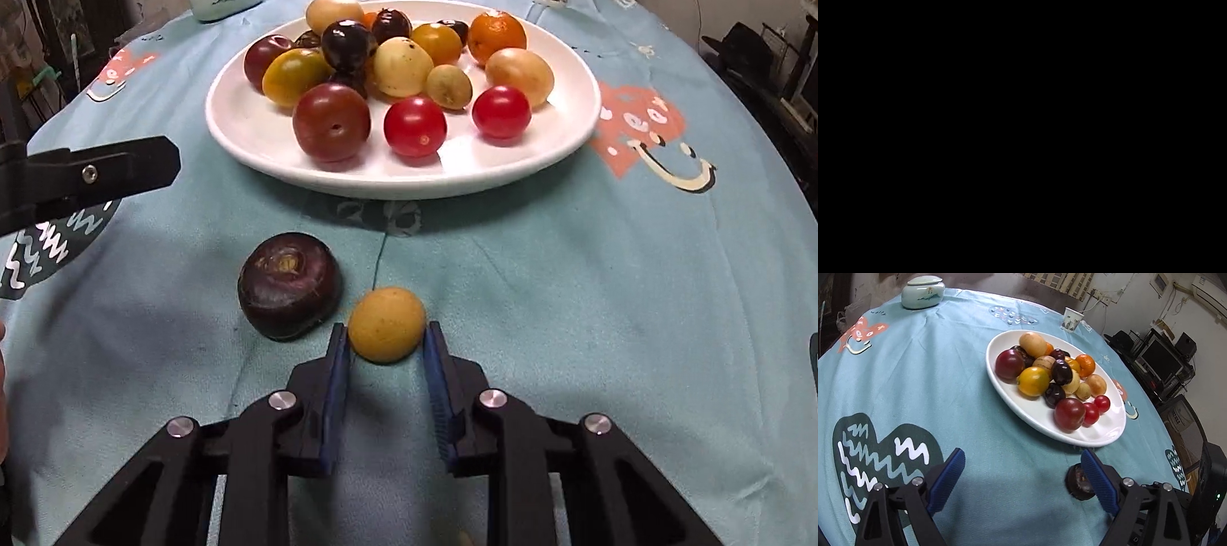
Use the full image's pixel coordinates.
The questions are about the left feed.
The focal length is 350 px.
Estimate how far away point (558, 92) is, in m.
0.201
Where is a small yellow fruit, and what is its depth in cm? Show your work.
Position in the image: (387, 324)
Opposite edges: (364, 358), (409, 290)
Size in the image = sqrt((409 - 364)^2 + (358 - 290)^2) = 82 px
Real size: about 2.9 cm
Depth = focal length * real size / size in the image = 350 * 2.9 / 82 = 12.4 cm
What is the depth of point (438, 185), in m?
0.129
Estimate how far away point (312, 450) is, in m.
0.067
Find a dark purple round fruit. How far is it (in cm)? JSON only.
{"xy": [289, 284], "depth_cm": 12.5}
